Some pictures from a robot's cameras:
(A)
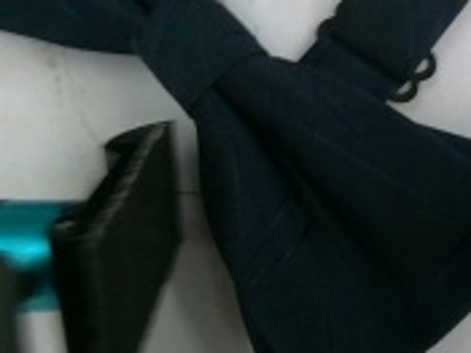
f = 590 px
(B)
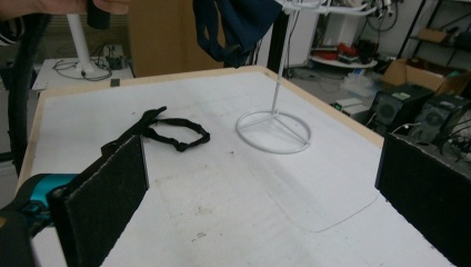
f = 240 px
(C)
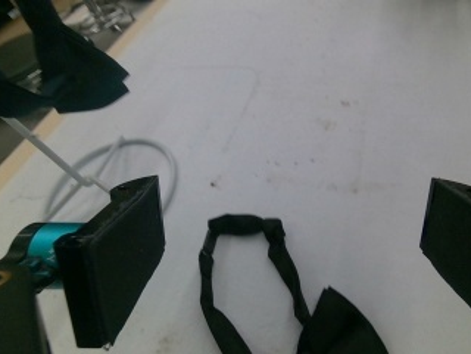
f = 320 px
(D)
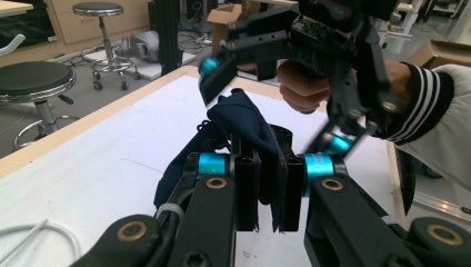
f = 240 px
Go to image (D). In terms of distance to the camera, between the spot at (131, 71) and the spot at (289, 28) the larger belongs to the spot at (131, 71).
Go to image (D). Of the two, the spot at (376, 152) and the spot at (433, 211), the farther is the spot at (433, 211).
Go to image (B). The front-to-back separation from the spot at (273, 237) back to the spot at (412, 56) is 2.424 metres.
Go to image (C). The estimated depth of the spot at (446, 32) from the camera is 0.318 metres.
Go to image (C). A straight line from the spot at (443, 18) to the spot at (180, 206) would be 0.346 metres long.
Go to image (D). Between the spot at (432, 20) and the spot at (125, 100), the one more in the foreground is the spot at (125, 100).
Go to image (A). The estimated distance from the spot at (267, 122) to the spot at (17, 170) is 0.049 metres.
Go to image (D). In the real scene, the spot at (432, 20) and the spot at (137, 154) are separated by 5.014 metres, point to point.
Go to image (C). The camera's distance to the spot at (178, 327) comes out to 0.219 metres.
